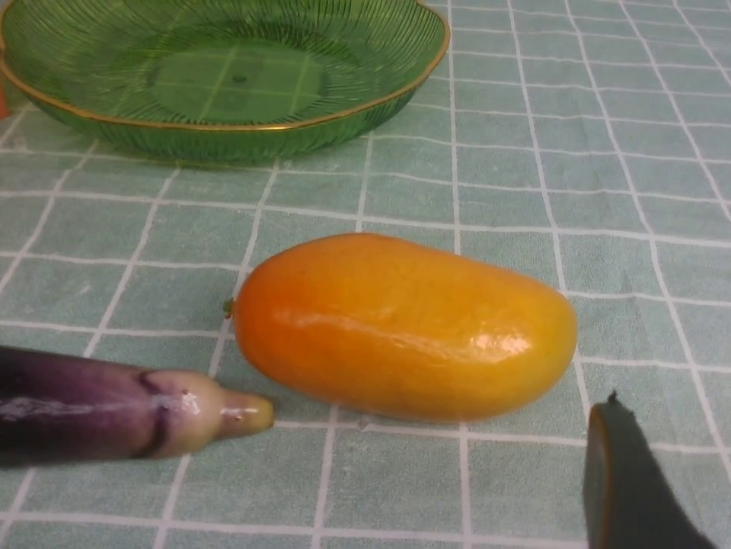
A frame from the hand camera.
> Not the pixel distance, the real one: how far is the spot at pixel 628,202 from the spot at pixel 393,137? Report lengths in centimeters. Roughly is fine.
About 13 cm.
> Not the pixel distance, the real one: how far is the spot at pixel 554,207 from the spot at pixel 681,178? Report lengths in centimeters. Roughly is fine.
About 8 cm.
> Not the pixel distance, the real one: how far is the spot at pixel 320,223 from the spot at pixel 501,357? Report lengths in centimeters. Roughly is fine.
About 14 cm.
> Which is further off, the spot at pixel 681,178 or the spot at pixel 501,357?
The spot at pixel 681,178.
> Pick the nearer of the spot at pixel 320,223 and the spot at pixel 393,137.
The spot at pixel 320,223.
